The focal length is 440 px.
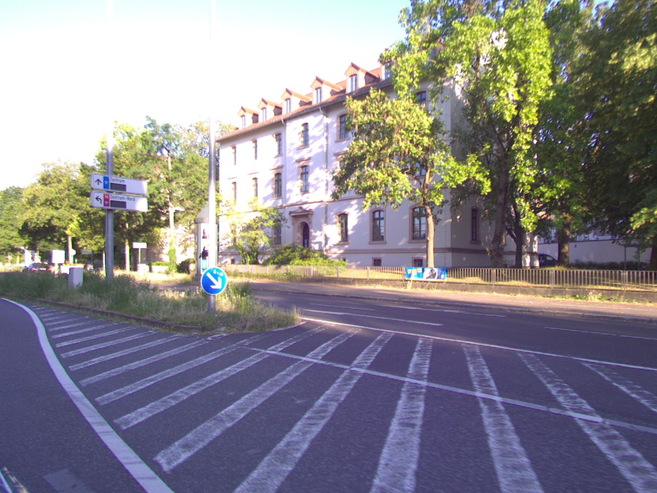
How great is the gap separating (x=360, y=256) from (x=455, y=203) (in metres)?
8.10

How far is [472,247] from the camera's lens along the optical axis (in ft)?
97.3

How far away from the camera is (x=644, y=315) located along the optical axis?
1227cm

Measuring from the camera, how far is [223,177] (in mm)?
45718

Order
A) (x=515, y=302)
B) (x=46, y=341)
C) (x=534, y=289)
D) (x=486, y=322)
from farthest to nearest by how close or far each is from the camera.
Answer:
(x=534, y=289)
(x=515, y=302)
(x=486, y=322)
(x=46, y=341)

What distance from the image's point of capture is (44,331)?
9.12 m

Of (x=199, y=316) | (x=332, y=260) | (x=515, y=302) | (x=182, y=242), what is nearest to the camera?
(x=199, y=316)

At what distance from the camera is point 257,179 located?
1638 inches

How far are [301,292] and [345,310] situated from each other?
8934 millimetres

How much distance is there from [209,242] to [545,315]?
2144 cm

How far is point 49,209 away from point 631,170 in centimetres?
6609

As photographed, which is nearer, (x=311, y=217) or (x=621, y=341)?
(x=621, y=341)

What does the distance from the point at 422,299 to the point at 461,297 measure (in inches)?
67.8

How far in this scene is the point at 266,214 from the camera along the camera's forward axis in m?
33.6

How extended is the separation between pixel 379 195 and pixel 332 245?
14.5 m

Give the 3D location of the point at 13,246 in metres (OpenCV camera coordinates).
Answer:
(-55.78, -0.03, 79.38)

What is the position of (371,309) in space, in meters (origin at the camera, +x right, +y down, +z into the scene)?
(1.46, 2.06, 14.76)

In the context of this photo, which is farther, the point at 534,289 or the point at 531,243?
the point at 531,243

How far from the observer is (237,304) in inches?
399

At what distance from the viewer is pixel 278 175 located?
39776 mm

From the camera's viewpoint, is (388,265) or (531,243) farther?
(531,243)

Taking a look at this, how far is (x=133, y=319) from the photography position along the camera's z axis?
10.1 m

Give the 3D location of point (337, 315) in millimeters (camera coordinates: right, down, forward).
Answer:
(244, 1789, 11623)
